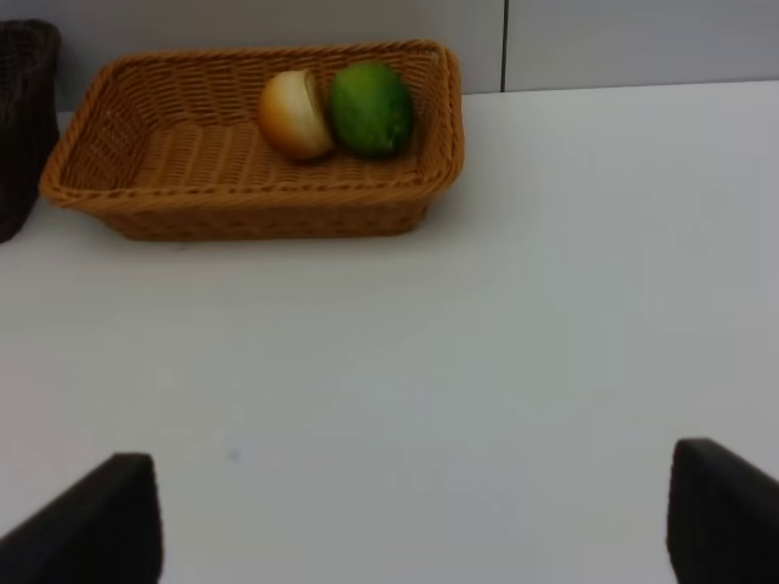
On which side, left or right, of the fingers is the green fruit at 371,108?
Left

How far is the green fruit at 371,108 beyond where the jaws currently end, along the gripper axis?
434 mm

